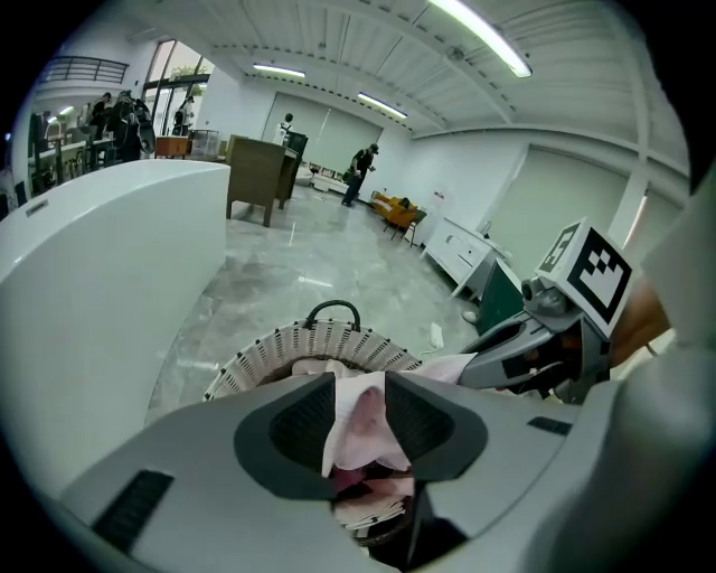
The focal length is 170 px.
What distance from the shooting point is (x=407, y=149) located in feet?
14.313

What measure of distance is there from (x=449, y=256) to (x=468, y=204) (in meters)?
1.286

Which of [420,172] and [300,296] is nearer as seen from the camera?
[300,296]

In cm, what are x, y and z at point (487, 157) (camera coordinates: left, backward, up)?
(-220.7, -212.0, 231.8)

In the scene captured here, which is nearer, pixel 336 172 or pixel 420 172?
pixel 420 172

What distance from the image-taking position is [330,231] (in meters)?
2.019

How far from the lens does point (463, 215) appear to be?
2.615 meters

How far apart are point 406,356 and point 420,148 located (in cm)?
574.9

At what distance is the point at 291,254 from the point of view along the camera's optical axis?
1253 millimetres

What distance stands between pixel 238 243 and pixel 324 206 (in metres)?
2.273

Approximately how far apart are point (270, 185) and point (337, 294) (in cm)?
114.3

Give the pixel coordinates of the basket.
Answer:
(280,347)

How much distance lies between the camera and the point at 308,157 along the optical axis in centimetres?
429.4

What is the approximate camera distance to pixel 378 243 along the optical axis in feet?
7.884

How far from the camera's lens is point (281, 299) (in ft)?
2.856

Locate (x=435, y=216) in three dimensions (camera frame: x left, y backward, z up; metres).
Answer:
(-1.502, -3.136, 1.467)

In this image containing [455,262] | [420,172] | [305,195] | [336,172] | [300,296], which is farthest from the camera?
[336,172]

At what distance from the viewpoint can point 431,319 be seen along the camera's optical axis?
4.485 ft
